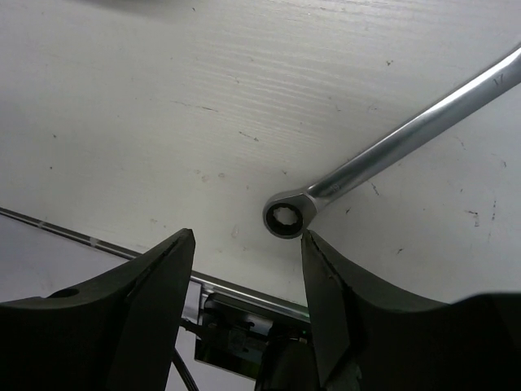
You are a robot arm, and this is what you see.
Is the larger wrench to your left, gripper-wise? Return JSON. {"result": false}
